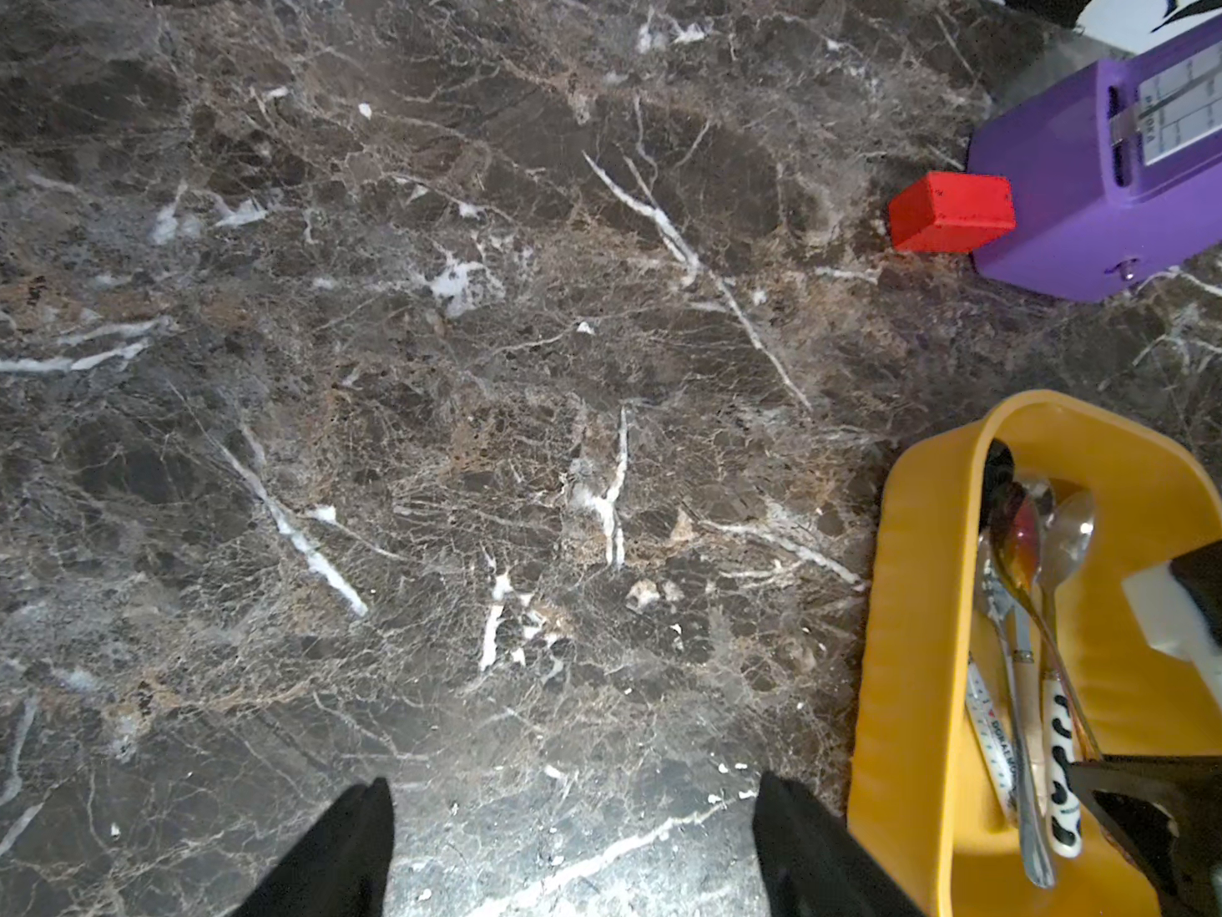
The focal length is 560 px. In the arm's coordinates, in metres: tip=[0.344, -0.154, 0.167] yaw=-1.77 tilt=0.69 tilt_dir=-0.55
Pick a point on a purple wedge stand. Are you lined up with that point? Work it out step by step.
Purple wedge stand: pixel (1165, 174)
Where the gripper would land if it went straight down: (469, 676)
Error right in the picture ≈ 0.324 m
Error up in the picture ≈ 0.220 m
Picture right, in the arm's axes = (cos(yaw), sin(yaw)) = (cos(-1.77), sin(-1.77)) = (-0.198, -0.980)
Picture up, in the arm's axes = (-sin(yaw), cos(yaw)) = (0.980, -0.198)
Move = error right × picture right + error up × picture up = 0.324 × (-0.198, -0.980) + 0.220 × (0.980, -0.198) = (0.151, -0.361) m
Target = tip + move = (0.344, -0.154) + (0.151, -0.361) = (0.495, -0.515) m
Distance to move = √(0.151² + (-0.361)²) = 0.391 m
Lined up (within 0.02 m)? 0.391 ≥ 0.02, so no
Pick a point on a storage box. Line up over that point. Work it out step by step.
Storage box: pixel (906, 694)
Where the gripper would land if it went straight down: (469, 676)
Error right in the picture ≈ 0.188 m
Error up in the picture ≈ -0.009 m
Picture right, in the arm's axes = (cos(yaw), sin(yaw)) = (cos(-1.77), sin(-1.77)) = (-0.198, -0.980)
Picture up, in the arm's axes = (-sin(yaw), cos(yaw)) = (0.980, -0.198)
Move = error right × picture right + error up × picture up = 0.188 × (-0.198, -0.980) + (-0.009) × (0.980, -0.198) = (-0.046, -0.182) m
Target = tip + move = (0.344, -0.154) + (-0.046, -0.182) = (0.298, -0.336) m
Distance to move = √((-0.046)² + (-0.182)²) = 0.188 m
Lined up before the move (within 0.02 m)? 0.188 ≥ 0.02, so no
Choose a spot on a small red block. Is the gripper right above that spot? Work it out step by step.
Small red block: pixel (952, 211)
Where the gripper would land if it went straight down: (469, 676)
Error right in the picture ≈ 0.252 m
Error up in the picture ≈ 0.223 m
Picture right, in the arm's axes = (cos(yaw), sin(yaw)) = (cos(-1.77), sin(-1.77)) = (-0.198, -0.980)
Picture up, in the arm's axes = (-sin(yaw), cos(yaw)) = (0.980, -0.198)
Move = error right × picture right + error up × picture up = 0.252 × (-0.198, -0.980) + 0.223 × (0.980, -0.198) = (0.169, -0.291) m
Target = tip + move = (0.344, -0.154) + (0.169, -0.291) = (0.513, -0.445) m
Distance to move = √(0.169² + (-0.291)²) = 0.337 m
Lined up (within 0.02 m)? 0.337 ≥ 0.02, so no
